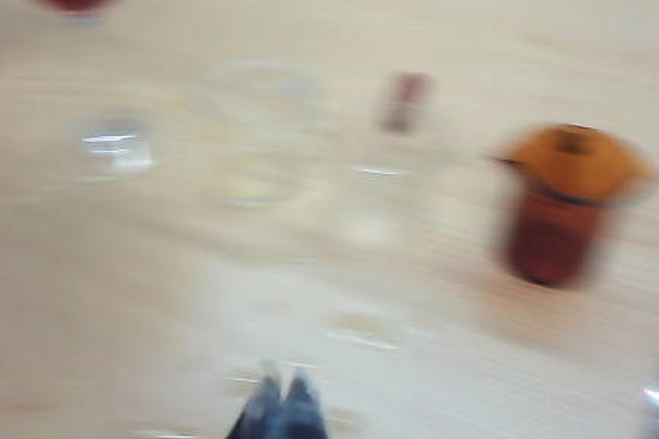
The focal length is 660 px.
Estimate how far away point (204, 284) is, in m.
0.324
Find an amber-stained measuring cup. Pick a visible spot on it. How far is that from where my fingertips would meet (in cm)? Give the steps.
Where the fingertips would meet: pixel (285, 391), depth ≈ 9.6 cm
Amber-stained measuring cup: pixel (576, 170), depth ≈ 32.8 cm
Forward = object depth - fingertip depth = 32.8 - 9.6 = 23.2 cm
Right of the fingertips ≈ 12.1 cm
Down from the fingertips ≈ -1.9 cm
Distance = √(forward² + right² + down²) = √(23.2² + 12.1² + (-1.9)²) = 26.2 cm
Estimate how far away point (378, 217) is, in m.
0.361
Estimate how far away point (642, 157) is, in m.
0.407
